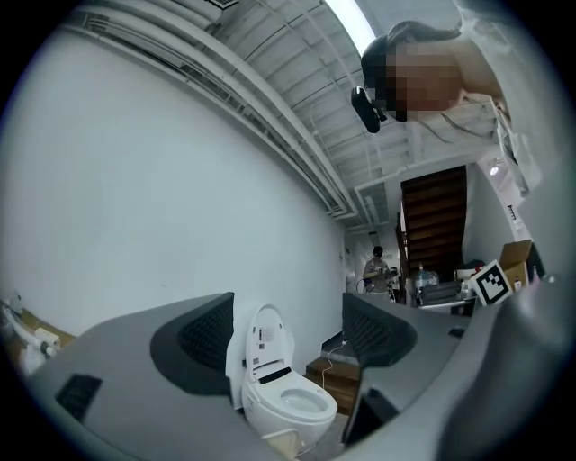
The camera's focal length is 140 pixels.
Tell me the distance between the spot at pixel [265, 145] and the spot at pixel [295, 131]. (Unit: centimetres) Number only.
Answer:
41.7
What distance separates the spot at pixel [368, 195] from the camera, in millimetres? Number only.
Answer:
2025
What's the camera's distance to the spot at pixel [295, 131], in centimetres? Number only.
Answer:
143.6
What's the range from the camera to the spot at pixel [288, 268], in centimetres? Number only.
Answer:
129.3
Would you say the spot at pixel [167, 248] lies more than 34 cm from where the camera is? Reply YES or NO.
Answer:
YES
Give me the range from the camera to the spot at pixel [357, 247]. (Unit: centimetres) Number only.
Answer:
391.1
